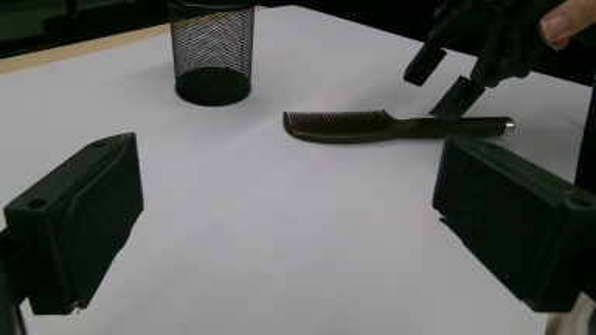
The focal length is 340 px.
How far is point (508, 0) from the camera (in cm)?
24.5
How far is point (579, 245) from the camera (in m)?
0.062
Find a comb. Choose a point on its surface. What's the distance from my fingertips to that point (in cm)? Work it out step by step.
Where the fingertips would meet: pixel (297, 155), depth ~ 11.2 cm
Comb: pixel (343, 127), depth ~ 31.5 cm
Ahead = object depth - fingertip depth = 31.5 - 11.2 = 20.3 cm
Right of the fingertips ~ 6.2 cm
Down from the fingertips ~ -2.2 cm
Straight-line distance = sqrt(ahead**2 + right**2 + down**2) = sqrt(20.3**2 + 6.2**2 + (-2.2)**2) = 21.3 cm
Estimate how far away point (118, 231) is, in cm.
8.5
